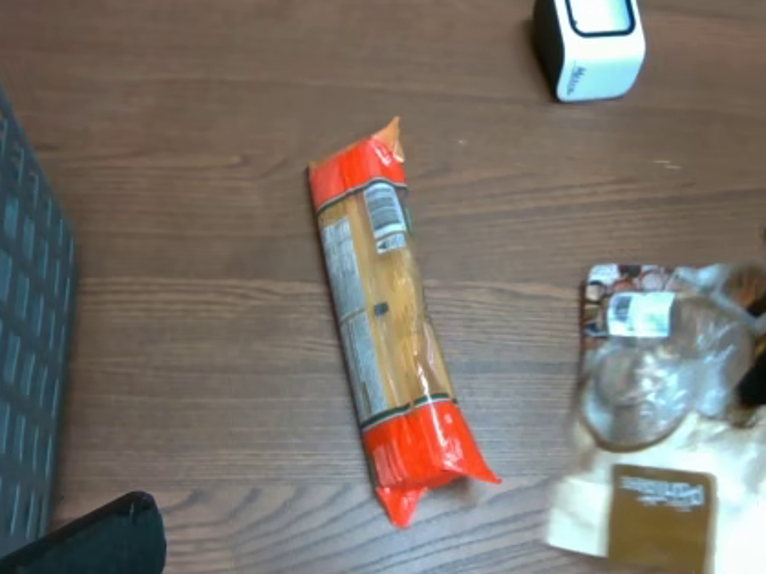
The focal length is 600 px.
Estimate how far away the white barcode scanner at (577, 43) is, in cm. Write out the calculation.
Real span ≈ 10.7 cm
Edge pixels: (536, 43), (644, 43)
Apparent span = 644 − 536 = 108 px
Depth = focal length × real span / apparent span = 600 × 10.7 / 108 = 59.4 cm
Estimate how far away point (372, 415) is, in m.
0.412
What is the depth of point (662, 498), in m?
0.437
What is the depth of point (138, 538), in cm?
8.9
